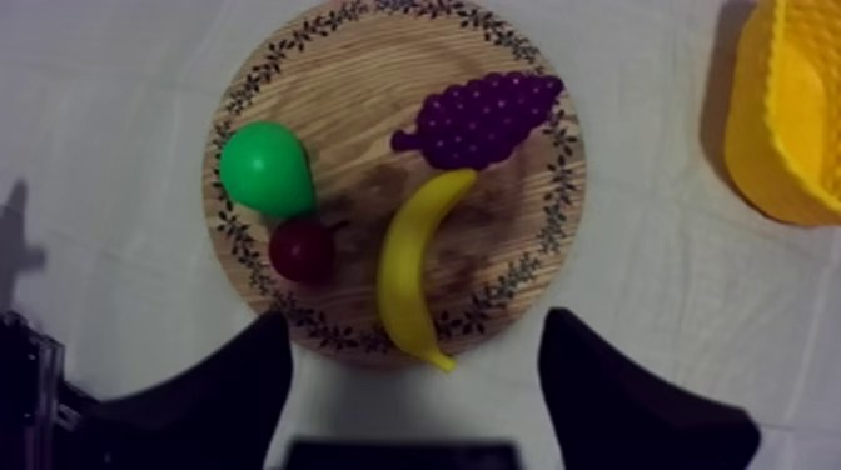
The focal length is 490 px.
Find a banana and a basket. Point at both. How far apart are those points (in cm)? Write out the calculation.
Banana: at (401, 299), depth ~ 32.6 cm
Basket: at (766, 121), depth ~ 27.2 cm
Difference across the image ~ 27.9 cm
Depth difference = 32.6 - 27.2 = 5.4 cm
Total distance = sqrt(difference across the image**2 + depth difference**2) = sqrt(27.9**2 + 5.4**2) = 28.4 cm
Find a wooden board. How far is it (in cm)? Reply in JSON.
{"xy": [337, 79], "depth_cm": 37.8}
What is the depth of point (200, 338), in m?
0.36
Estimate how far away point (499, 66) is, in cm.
37.1
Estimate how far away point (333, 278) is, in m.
0.36
